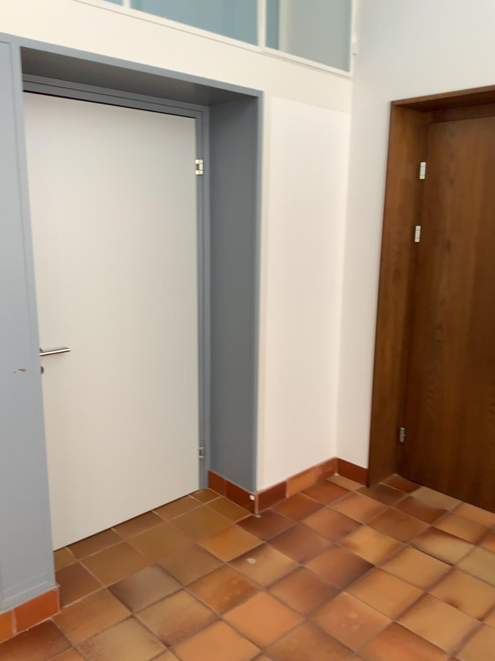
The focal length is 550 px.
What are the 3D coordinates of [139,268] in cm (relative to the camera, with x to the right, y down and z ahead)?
(-54, -28, 278)

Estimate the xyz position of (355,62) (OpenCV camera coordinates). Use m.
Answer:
(0.60, -1.44, 3.02)

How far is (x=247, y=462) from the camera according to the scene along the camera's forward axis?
305cm

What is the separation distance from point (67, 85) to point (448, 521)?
2844mm

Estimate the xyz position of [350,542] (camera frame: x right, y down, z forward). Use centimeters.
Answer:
(52, 110, 274)

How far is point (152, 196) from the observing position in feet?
9.06

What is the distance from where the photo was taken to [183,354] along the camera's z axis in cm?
306

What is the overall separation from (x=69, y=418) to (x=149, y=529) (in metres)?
0.73

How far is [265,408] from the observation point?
9.89ft

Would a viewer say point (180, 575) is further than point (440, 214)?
No

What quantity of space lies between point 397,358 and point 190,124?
1.77m

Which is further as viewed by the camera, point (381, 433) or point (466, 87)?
point (381, 433)

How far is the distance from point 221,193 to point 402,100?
41.4 inches

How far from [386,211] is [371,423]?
1.24m

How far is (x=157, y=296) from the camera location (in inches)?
113

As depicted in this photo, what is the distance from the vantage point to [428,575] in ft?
8.16

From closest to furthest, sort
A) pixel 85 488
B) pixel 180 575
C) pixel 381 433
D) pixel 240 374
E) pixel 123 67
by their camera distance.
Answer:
pixel 123 67 < pixel 180 575 < pixel 85 488 < pixel 240 374 < pixel 381 433

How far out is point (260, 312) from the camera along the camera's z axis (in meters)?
2.86

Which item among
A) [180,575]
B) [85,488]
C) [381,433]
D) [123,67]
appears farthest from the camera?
[381,433]

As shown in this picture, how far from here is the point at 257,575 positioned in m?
2.47

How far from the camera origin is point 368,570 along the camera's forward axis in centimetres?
252

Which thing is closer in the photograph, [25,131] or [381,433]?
[25,131]

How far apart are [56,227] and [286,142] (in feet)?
4.04
